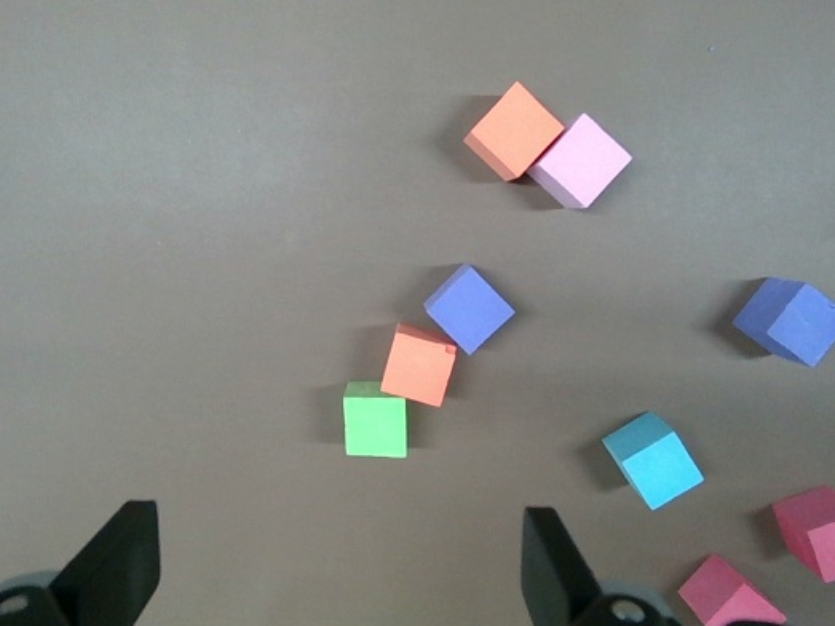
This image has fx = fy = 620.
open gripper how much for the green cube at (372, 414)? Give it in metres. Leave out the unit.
0.059
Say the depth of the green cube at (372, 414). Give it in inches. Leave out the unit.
23.7
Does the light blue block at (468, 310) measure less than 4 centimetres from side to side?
No.
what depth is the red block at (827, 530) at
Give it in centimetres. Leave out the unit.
60.3
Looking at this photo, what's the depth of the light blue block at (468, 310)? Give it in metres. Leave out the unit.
0.575
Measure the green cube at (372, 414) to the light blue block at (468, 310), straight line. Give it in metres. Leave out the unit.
0.137
